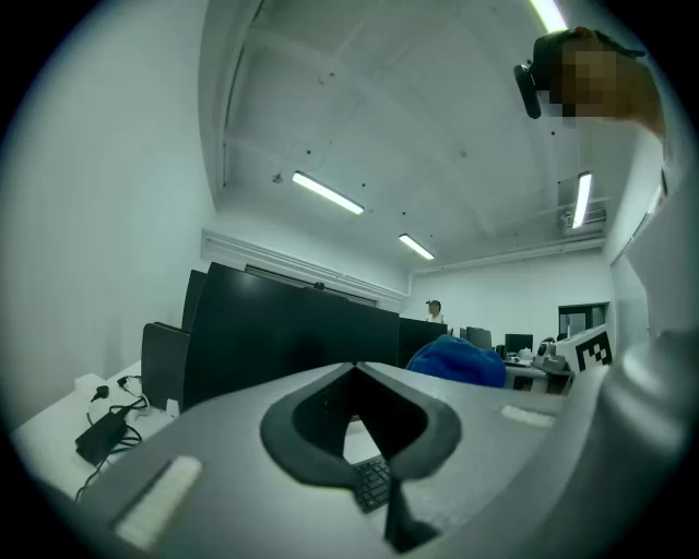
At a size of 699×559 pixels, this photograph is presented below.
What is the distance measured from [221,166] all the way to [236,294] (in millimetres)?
3374

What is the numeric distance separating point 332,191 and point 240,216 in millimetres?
1907

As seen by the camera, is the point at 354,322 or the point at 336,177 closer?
the point at 354,322

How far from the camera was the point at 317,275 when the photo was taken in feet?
11.208

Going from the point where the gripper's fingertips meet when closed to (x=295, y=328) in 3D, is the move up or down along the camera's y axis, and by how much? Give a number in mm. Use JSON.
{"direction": "down", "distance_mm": 50}

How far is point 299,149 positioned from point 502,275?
4559mm

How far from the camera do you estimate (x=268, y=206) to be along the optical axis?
299.1 centimetres

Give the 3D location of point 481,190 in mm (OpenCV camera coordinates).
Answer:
(2132, -1483, 2099)

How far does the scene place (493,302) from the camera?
9.356 feet

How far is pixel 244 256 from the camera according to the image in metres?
2.773

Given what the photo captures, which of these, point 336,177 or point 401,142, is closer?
point 401,142

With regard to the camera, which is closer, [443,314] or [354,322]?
[354,322]

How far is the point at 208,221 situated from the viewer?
2.189m

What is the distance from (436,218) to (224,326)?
3649 millimetres

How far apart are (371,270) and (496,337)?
3200 mm

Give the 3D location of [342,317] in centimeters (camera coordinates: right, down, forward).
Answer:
(-2.3, 9.4, 41.2)

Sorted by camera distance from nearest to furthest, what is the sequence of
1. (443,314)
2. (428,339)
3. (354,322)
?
1. (354,322)
2. (428,339)
3. (443,314)

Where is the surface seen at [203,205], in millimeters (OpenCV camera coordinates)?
(-2222, -1128, 1866)

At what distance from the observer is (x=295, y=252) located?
3206 millimetres

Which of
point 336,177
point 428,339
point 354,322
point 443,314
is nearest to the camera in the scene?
point 354,322

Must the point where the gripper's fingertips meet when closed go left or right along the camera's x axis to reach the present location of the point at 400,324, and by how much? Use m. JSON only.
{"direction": "right", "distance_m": 0.314}

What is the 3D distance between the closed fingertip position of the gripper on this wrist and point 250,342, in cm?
27.6

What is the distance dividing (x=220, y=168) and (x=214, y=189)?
40.2 centimetres

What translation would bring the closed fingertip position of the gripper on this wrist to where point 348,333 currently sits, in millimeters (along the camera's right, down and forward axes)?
(-14, 83, 301)

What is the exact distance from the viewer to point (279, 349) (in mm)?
309

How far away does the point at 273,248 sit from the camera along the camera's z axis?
2.836 metres

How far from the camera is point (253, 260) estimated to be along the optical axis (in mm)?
2885
